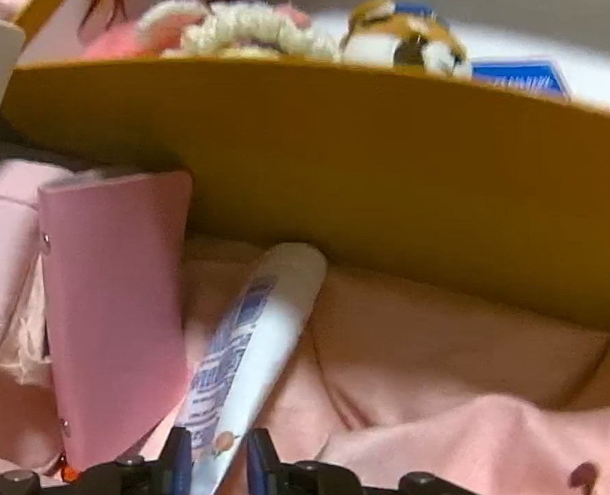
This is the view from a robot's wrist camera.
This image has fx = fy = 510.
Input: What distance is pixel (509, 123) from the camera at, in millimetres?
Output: It's 125 mm away.
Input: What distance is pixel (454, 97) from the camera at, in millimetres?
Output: It's 125 mm away.
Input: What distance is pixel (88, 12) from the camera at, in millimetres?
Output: It's 230 mm away.
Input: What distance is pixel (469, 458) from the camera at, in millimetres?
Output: It's 159 mm away.
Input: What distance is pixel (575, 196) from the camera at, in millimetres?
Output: It's 138 mm away.
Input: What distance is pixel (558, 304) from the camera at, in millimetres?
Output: It's 196 mm away.
